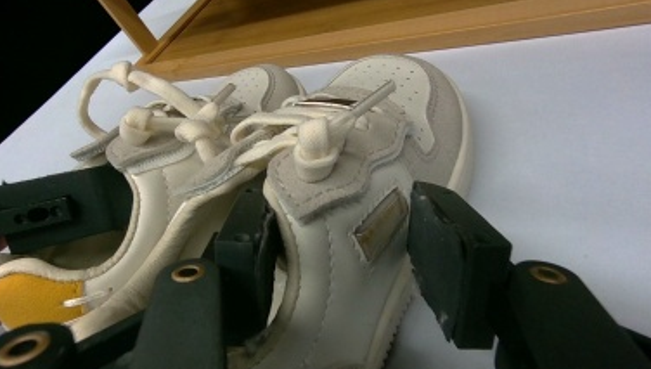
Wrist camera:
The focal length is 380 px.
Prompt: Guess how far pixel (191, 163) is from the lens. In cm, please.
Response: 13.6 cm

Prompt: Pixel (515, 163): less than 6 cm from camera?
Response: No

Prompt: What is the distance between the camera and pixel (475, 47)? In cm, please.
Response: 19.5 cm

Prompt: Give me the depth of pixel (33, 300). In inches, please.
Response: 4.6 in

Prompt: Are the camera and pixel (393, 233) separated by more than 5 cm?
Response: Yes

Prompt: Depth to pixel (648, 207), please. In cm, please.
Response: 11.7 cm

